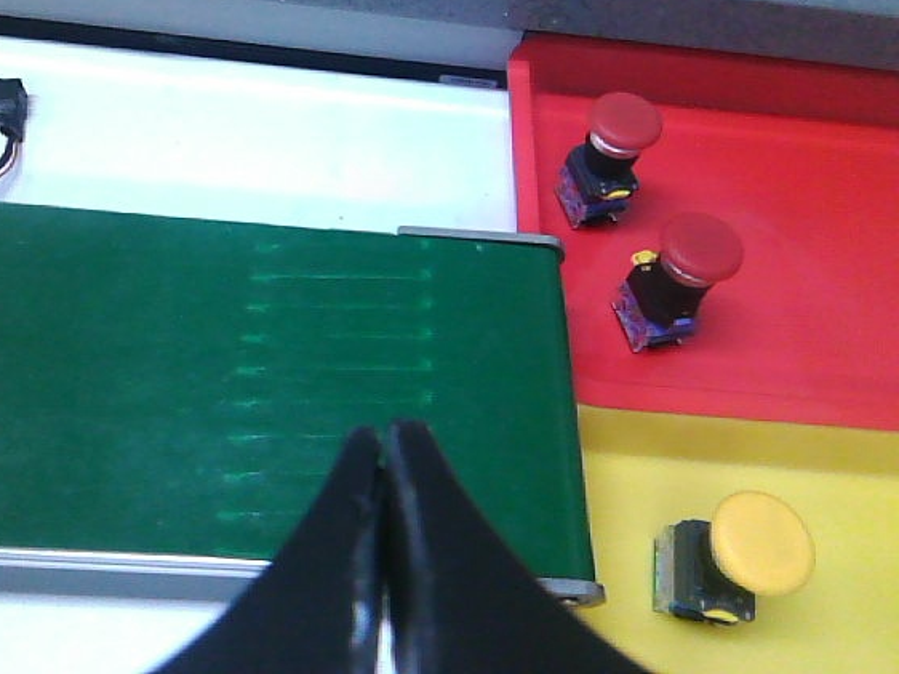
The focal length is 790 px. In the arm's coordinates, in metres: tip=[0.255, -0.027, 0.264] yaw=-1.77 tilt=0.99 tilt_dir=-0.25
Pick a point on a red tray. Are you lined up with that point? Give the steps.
Red tray: at (821, 340)
Spot straight below the gripper: below the picture
Offset right in the picture ≈ 0.250 m
Offset up in the picture ≈ 0.180 m
Picture right, in the arm's axes = (cos(yaw), sin(yaw)) = (cos(-1.77), sin(-1.77)) = (-0.198, -0.980)
Picture up, in the arm's axes = (-sin(yaw), cos(yaw)) = (0.980, -0.198)
Move = offset right * picture right + offset up * picture up = 0.250 * (-0.198, -0.980) + 0.180 * (0.980, -0.198) = (0.127, -0.281) m
Target = tip + move = (0.255, -0.027) + (0.127, -0.281) = (0.382, -0.308) m
Distance to move = sqrt(0.127^2 + (-0.281)^2) = 0.308 m
Lined up (within 0.02 m)? 0.308 >= 0.02, so no
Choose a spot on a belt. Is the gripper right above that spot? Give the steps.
Belt: at (195, 370)
Spot straight below the gripper: below the picture
Offset right in the picture ≈ -0.069 m
Offset up in the picture ≈ 0.114 m
Picture right, in the arm's axes = (cos(yaw), sin(yaw)) = (cos(-1.77), sin(-1.77)) = (-0.198, -0.980)
Picture up, in the arm's axes = (-sin(yaw), cos(yaw)) = (0.980, -0.198)
Move = offset right * picture right + offset up * picture up = -0.069 * (-0.198, -0.980) + 0.114 * (0.980, -0.198) = (0.125, 0.045) m
Target = tip + move = (0.255, -0.027) + (0.125, 0.045) = (0.380, 0.018) m
Distance to move = sqrt(0.125^2 + 0.045^2) = 0.133 m
Lined up (within 0.02 m)? 0.133 >= 0.02, so no
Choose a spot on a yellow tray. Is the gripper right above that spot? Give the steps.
Yellow tray: at (835, 610)
Spot straight below the gripper: below the picture
Offset right in the picture ≈ 0.212 m
Offset up in the picture ≈ 0.042 m
Picture right, in the arm's axes = (cos(yaw), sin(yaw)) = (cos(-1.77), sin(-1.77)) = (-0.198, -0.980)
Picture up, in the arm's axes = (-sin(yaw), cos(yaw)) = (0.980, -0.198)
Move = offset right * picture right + offset up * picture up = 0.212 * (-0.198, -0.980) + 0.042 * (0.980, -0.198) = (-0.001, -0.216) m
Target = tip + move = (0.255, -0.027) + (-0.001, -0.216) = (0.254, -0.243) m
Distance to move = sqrt((-0.001)^2 + (-0.216)^2) = 0.216 m
Lined up (within 0.02 m)? 0.216 >= 0.02, so no
